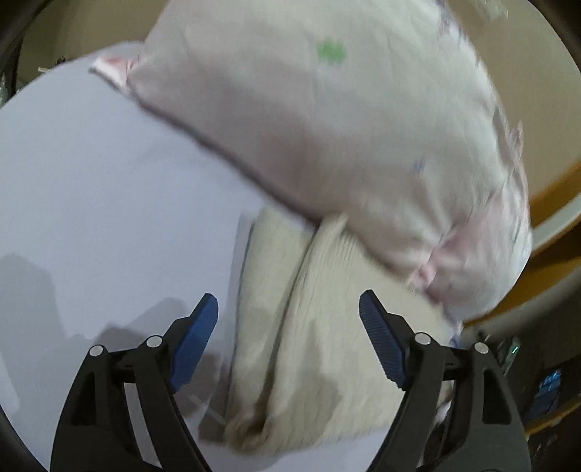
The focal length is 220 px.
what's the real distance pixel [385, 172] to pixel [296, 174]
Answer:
90 millimeters
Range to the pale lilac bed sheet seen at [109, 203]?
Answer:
117 millimeters
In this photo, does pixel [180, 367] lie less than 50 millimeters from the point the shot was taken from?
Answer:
no
